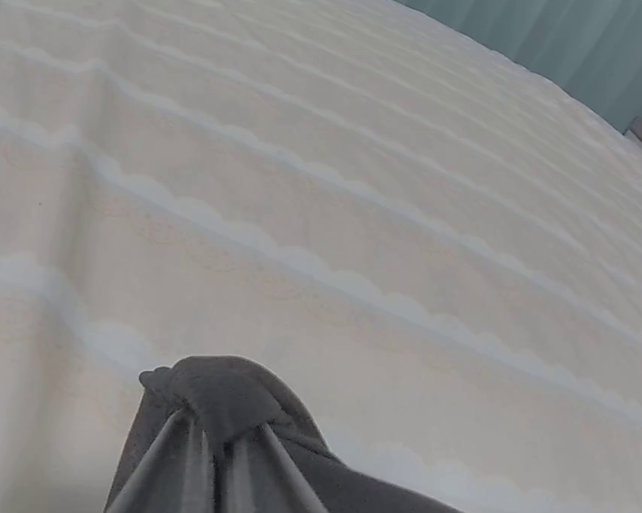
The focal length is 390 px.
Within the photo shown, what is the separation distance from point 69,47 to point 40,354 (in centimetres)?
23.3

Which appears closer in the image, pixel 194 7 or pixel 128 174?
pixel 128 174

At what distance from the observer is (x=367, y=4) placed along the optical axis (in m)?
0.659

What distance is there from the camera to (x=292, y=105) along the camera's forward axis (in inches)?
11.08

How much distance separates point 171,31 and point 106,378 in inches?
11.99

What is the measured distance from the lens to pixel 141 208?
0.539ft

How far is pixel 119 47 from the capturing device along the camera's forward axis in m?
0.241

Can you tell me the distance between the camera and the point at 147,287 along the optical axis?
0.144 metres

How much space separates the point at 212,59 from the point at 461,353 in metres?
0.272

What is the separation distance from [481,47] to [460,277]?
80.8cm

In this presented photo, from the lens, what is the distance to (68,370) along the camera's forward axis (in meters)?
0.111

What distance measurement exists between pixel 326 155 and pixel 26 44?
0.231 meters

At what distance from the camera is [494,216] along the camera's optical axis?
0.985ft

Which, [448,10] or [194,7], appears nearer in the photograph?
[194,7]

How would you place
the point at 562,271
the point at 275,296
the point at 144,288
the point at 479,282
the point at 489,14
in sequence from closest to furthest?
the point at 144,288
the point at 275,296
the point at 479,282
the point at 562,271
the point at 489,14

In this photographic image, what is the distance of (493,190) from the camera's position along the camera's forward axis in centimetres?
32.9

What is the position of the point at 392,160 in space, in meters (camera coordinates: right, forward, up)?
(0.054, 0.288, 0.069)

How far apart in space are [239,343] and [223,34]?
1.000 feet

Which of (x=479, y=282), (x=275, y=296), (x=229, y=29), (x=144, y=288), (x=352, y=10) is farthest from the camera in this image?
(x=352, y=10)

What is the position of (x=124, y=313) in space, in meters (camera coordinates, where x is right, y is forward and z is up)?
(-0.072, 0.133, -0.023)

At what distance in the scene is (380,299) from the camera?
0.195m

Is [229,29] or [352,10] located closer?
[229,29]

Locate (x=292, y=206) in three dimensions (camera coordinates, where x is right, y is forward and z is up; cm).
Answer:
(-1.5, 20.9, 2.7)
